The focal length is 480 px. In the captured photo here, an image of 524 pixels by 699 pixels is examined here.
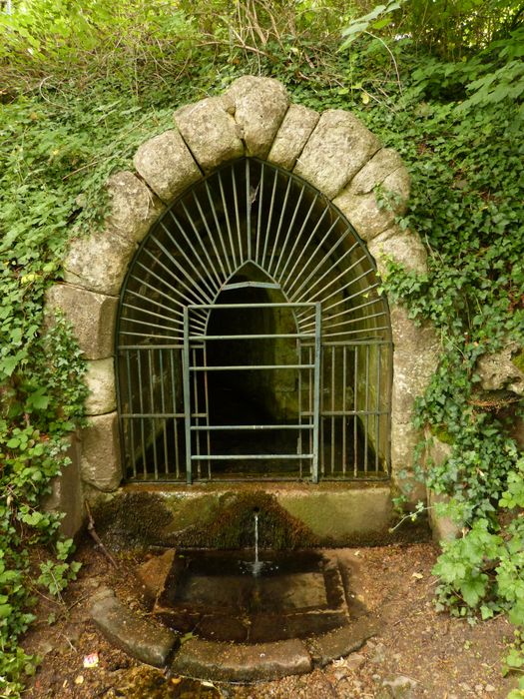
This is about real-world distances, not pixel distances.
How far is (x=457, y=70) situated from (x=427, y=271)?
1.91 metres

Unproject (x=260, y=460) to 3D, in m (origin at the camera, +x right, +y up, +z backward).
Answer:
(-0.02, -1.15, -4.90)

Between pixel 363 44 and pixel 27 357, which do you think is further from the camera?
pixel 363 44

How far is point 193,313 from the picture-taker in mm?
4074

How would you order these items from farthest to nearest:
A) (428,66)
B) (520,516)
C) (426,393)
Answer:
(428,66)
(426,393)
(520,516)

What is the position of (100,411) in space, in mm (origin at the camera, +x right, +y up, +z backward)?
(-1282, -495, -3768)

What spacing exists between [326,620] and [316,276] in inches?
151

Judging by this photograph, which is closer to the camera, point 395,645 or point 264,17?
point 395,645

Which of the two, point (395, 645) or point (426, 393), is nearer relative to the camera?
point (395, 645)

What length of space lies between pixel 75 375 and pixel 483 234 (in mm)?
3218

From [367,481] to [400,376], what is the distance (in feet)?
3.00

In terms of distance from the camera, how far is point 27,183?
3.97m

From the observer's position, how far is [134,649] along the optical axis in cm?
287

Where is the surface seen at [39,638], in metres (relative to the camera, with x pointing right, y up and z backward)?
(-1.35, -1.76, -2.89)

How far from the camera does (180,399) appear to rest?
6.23 metres

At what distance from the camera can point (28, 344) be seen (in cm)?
342

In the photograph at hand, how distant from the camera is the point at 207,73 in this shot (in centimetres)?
429

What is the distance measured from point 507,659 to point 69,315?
347 centimetres

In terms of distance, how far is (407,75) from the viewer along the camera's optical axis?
13.7ft

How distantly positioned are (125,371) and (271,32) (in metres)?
3.32

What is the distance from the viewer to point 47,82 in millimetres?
4832

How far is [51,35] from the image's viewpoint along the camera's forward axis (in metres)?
5.10

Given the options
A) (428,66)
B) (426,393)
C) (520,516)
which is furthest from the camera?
(428,66)
